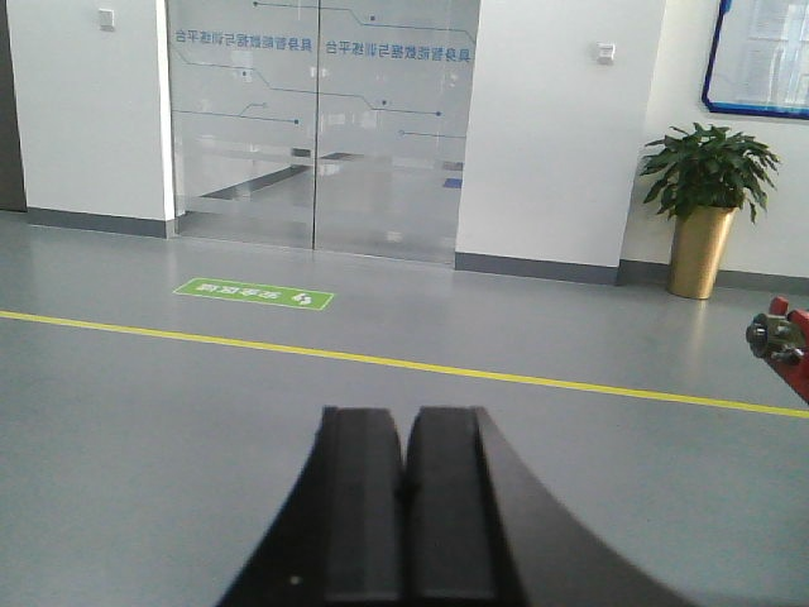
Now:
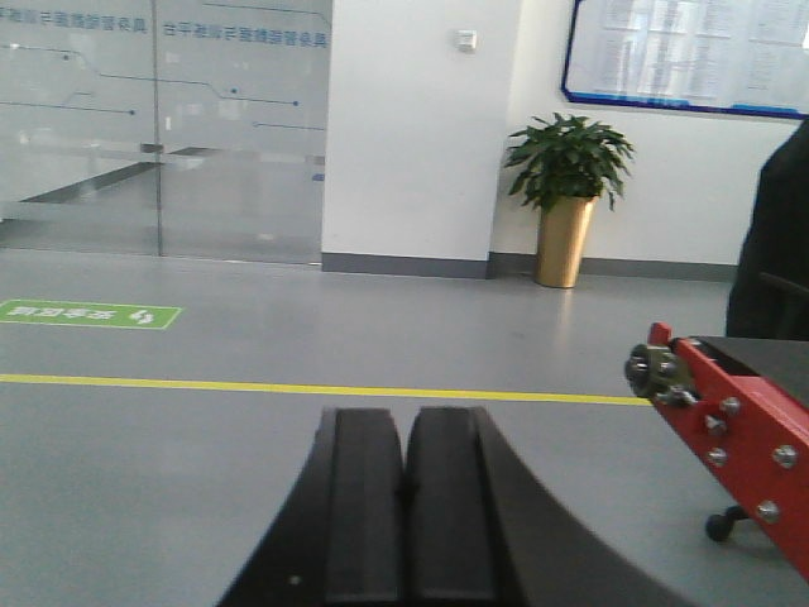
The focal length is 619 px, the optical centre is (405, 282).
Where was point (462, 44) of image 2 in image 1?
[601, 57]
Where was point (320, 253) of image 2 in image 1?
[454, 253]
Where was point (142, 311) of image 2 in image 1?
[302, 294]
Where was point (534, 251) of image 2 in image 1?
[667, 260]
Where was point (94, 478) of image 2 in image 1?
[268, 420]
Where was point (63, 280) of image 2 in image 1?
[234, 265]
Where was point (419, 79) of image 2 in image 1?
[557, 89]
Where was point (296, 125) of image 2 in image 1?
[438, 134]
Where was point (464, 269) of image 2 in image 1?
[594, 275]
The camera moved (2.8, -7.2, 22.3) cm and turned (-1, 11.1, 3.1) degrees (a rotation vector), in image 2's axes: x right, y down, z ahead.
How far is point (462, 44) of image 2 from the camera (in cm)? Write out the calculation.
In image 1: (601, 57)
Lens distortion: small
With the camera's turn undone = (601, 57) rotated by (1, -11.1, -3.1) degrees = (464, 47)
Shift in y = 47 − 44 = 3 px, too small to triangulate
Estimated depth ≈ 316.6 cm
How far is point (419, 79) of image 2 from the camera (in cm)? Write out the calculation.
In image 1: (557, 89)
Lens distortion: small
With the camera's turn undone = (557, 89) rotated by (1, -11.1, -3.1) degrees = (424, 78)
Shift in x = 424 − 419 = 5 px, too small to triangulate
Estimated depth ≈ 320.3 cm
